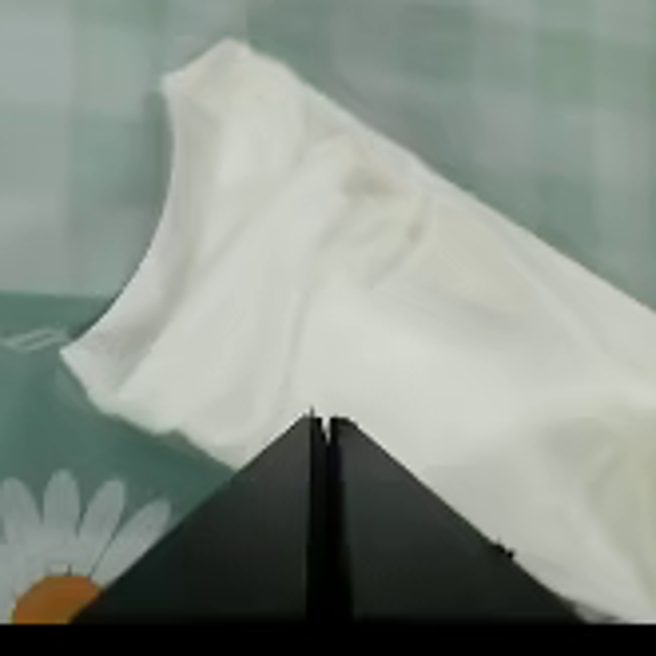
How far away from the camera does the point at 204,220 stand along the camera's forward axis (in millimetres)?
409

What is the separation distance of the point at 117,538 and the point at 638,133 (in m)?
0.345

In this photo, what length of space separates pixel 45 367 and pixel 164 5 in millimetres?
162

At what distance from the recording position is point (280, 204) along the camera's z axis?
1.393 ft

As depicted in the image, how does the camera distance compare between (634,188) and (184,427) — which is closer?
(184,427)

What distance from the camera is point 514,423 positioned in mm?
472

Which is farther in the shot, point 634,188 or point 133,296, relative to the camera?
point 634,188

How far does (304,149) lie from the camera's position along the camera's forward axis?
0.431 m

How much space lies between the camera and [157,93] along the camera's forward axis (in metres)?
0.404

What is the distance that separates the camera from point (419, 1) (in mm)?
463

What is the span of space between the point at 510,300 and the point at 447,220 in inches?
2.05

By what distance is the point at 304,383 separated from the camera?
425mm

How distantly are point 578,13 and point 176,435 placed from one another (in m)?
0.310

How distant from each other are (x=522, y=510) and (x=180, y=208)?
221 mm

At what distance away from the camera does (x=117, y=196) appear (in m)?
0.394

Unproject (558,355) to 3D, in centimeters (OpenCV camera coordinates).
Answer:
(11.7, 1.4, 48.4)

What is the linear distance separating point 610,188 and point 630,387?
10.7cm

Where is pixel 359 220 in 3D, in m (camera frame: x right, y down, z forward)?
(0.015, -0.050, 0.442)

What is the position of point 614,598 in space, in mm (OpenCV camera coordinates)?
(145, 138, 486)

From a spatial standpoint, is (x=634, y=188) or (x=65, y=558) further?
(x=634, y=188)

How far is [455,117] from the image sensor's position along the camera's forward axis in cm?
46.8
